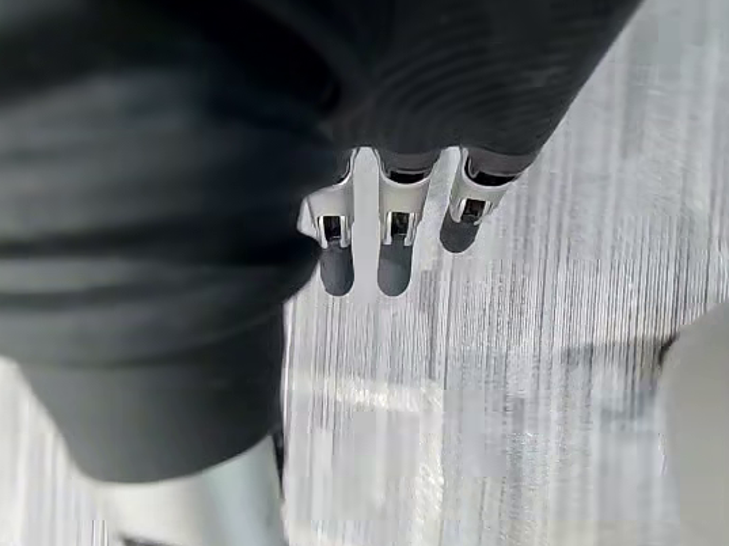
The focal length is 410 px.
The distance between the camera and the surface at [720, 27] comes out to 45.5cm.
The distance from the camera to the surface at [410, 91] is 7.3cm.
Depth-wise, of the surface at [589, 44] and the surface at [536, 332], the nearer is the surface at [589, 44].
